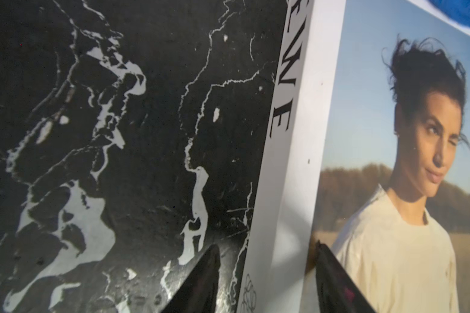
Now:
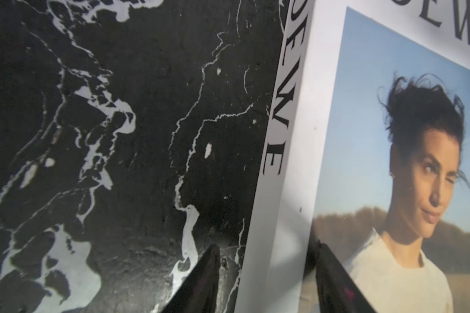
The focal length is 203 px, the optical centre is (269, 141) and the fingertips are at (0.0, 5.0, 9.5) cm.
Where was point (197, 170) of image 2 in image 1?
[206, 133]
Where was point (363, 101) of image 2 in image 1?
[368, 60]
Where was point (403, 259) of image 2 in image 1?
[408, 216]
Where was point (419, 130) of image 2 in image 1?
[422, 92]
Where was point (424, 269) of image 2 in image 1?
[428, 227]
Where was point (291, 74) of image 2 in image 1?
[296, 38]
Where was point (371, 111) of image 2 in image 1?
[375, 70]
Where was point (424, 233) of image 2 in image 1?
[428, 192]
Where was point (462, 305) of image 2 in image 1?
[465, 263]
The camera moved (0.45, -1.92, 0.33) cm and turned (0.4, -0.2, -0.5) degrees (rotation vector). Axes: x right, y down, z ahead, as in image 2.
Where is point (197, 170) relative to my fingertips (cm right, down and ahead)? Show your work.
Match in image 1: (206, 133)
Lens distortion: small
Corrected for the turn = (206, 133) rotated by (-0.4, 0.2, 0.5) degrees = (207, 134)
Shift in y = 134 − 170 = -36 px
Pixels from centre = 134 − 141 = -7 px
Depth = (focal length × move down − pixels from centre × move ahead) ÷ shift = (203 × (-1.92) − (-7) × 0.33) ÷ (-36) = (-389.76 − (-2.31)) ÷ (-36) = -387.45 ÷ (-36) = 10.8 cm
Right of the camera = (x − centre x) × depth ÷ focal length = (197 − 269) × 10.8 ÷ 203 = -3.8 cm
Down from the camera = (y − centre y) × depth ÷ focal length = (170 − 141) × 10.8 ÷ 203 = 1.5 cm
From the fingertips = (right, down, depth) − fingertips = (-3.8, 1.5, 10.8) − (0.0, 5.0, 9.5) = (-3.8, -3.5, 1.3) cm
Between the fingers? no
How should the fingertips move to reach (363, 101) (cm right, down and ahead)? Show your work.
Match in image 1: (368, 60)
Lens distortion: small
Corrected for the turn = (368, 60) rotated by (-0.4, 0.2, 0.5) degrees = (369, 62)
Shift in y = 62 − 101 = -39 px
Pixels from centre = 62 − 141 = -79 px
Depth = (focal length × move down − pixels from centre × move ahead) ÷ shift = (203 × (-1.92) − (-79) × 0.33) ÷ (-39) = (-389.76 − (-26.07)) ÷ (-39) = -363.69 ÷ (-39) = 9.3 cm
Right of the camera = (x − centre x) × depth ÷ focal length = (363 − 269) × 9.3 ÷ 203 = 4.3 cm
Down from the camera = (y − centre y) × depth ÷ focal length = (101 − 141) × 9.3 ÷ 203 = -1.8 cm
From the fingertips = (right, down, depth) − fingertips = (4.3, -1.8, 9.3) − (0.0, 5.0, 9.5) = (4.3, -6.8, -0.2) cm
Between the fingers? no
